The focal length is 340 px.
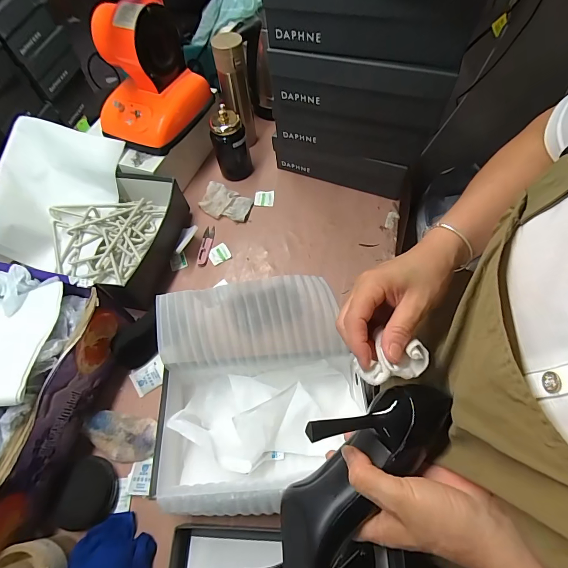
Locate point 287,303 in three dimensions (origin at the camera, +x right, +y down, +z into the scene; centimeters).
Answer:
(0.5, 2.8, 48.1)

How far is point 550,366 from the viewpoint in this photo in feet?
0.636

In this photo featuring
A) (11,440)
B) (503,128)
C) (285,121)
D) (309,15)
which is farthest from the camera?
(503,128)

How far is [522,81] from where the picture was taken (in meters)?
0.744

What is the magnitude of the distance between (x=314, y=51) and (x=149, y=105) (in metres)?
0.346

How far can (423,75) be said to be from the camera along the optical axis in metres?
0.489

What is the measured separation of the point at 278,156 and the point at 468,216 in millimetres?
541

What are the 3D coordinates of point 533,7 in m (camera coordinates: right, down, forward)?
(0.463, -0.513, 0.622)

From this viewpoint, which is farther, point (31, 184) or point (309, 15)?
point (31, 184)

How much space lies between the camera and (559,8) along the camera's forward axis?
25.04 inches

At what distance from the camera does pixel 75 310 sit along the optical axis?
520 mm

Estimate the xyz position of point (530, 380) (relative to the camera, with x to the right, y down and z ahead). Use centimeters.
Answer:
(15.0, 5.8, 20.4)

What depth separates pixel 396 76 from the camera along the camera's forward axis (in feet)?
1.659

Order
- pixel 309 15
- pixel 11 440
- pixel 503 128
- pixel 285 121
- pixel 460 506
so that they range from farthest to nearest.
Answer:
pixel 503 128
pixel 285 121
pixel 309 15
pixel 11 440
pixel 460 506

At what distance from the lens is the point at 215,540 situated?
474mm

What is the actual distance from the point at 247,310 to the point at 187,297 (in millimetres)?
89

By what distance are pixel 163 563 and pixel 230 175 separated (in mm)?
735

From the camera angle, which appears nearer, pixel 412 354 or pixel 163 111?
pixel 412 354

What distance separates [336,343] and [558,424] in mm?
322

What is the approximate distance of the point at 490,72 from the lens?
0.711 m

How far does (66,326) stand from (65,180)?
385mm

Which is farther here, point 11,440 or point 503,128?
point 503,128

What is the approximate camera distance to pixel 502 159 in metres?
0.350
